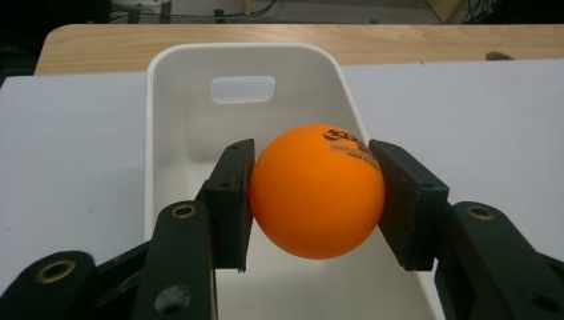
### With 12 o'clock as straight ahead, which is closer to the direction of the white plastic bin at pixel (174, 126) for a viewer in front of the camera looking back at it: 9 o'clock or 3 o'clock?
3 o'clock

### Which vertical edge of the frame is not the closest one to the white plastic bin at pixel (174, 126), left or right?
right

